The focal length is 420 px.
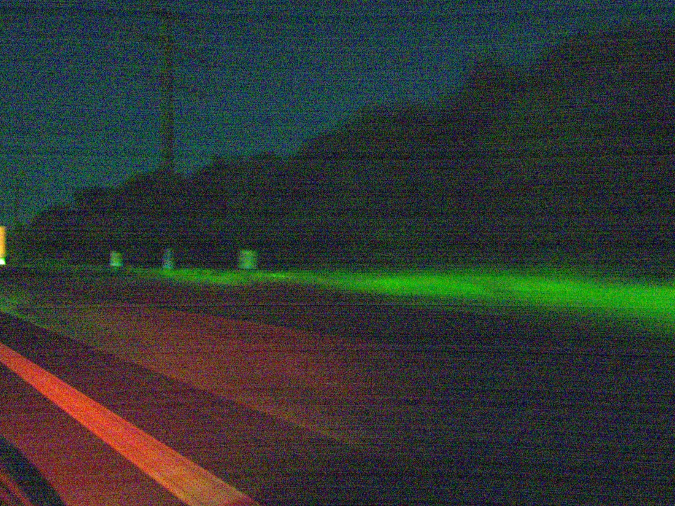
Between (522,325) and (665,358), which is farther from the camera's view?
(522,325)

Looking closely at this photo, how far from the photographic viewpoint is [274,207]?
3791 centimetres

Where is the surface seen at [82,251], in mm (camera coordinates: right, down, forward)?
(-44232, -287, 74740)

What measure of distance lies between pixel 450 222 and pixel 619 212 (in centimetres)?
1097

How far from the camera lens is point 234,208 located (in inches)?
1788

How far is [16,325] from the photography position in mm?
9775

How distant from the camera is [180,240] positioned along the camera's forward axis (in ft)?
164

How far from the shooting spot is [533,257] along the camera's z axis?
75.4 feet

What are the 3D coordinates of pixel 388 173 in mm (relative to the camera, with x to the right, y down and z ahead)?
(3773, -5672, 30591)

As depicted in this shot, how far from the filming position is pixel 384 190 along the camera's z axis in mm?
29414

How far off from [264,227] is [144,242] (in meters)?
22.3

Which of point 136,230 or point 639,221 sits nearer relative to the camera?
point 639,221

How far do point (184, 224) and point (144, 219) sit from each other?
281 inches

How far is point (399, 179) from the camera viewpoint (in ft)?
107

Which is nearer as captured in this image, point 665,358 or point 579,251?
point 665,358

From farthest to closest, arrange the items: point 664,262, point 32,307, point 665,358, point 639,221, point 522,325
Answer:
point 639,221 > point 664,262 > point 32,307 > point 522,325 > point 665,358

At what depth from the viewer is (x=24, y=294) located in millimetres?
11193

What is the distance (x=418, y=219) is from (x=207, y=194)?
30181 mm

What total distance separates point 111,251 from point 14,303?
58801 millimetres

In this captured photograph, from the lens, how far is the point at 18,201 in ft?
74.8

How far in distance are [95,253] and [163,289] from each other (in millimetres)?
68742

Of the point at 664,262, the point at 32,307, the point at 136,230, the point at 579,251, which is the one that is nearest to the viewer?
the point at 32,307

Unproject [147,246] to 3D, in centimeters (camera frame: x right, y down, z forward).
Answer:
(-2424, -81, 5473)
